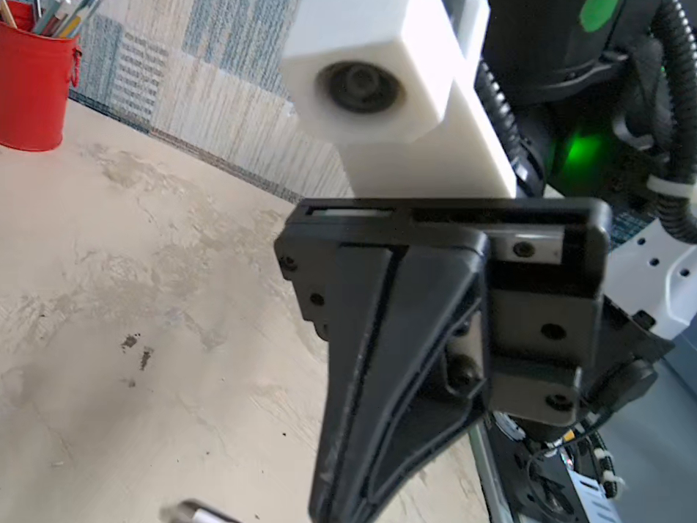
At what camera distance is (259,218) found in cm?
60.9

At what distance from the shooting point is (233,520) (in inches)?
11.47

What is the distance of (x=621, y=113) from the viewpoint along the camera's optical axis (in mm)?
245

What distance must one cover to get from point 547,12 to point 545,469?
0.396m

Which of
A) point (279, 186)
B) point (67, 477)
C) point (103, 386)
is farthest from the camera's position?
point (279, 186)

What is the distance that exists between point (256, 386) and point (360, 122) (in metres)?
0.298

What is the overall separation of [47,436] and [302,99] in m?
0.257

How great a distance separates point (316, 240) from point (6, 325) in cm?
26.6

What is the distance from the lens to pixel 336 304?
0.521ft

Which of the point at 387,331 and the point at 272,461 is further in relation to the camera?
the point at 272,461

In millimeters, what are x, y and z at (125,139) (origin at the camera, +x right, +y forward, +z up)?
(-290, 600, 150)

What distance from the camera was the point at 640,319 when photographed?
0.426 metres

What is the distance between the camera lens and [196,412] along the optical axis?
336 millimetres

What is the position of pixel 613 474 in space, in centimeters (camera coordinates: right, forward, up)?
(24.3, 54.6, -19.4)

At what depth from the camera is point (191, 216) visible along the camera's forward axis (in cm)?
53.6

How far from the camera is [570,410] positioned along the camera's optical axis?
0.596 ft

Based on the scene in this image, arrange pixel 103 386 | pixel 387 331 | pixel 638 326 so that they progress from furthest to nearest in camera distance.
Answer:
pixel 638 326
pixel 103 386
pixel 387 331

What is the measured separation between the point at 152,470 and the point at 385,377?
0.214 meters

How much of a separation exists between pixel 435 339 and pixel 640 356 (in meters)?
0.338

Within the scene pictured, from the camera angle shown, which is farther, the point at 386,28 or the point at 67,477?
the point at 67,477

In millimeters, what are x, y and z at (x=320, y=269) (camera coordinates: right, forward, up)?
(-12, 184, -3)

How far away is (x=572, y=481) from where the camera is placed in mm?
493

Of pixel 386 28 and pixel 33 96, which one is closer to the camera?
pixel 386 28
